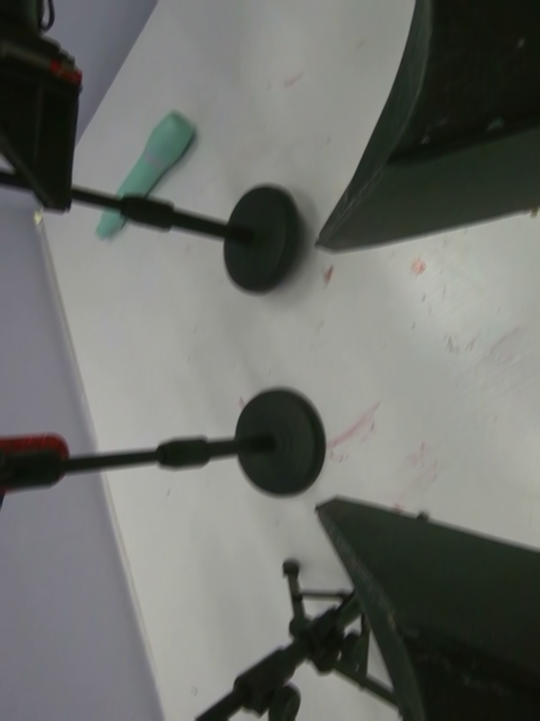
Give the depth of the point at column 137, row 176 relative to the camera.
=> 61.0 cm
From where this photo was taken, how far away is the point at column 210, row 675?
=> 50.4 cm
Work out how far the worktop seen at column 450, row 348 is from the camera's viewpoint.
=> 35.9 cm
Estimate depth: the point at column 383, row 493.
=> 38.7 cm
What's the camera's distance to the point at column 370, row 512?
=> 13.9 cm
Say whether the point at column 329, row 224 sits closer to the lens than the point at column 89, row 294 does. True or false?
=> True
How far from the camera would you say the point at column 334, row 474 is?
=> 41.9 cm
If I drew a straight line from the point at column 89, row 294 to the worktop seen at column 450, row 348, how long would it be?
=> 60.1 cm
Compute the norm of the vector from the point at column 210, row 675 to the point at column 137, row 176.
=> 63.9 cm
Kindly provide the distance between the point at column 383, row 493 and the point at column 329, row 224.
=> 31.3 cm
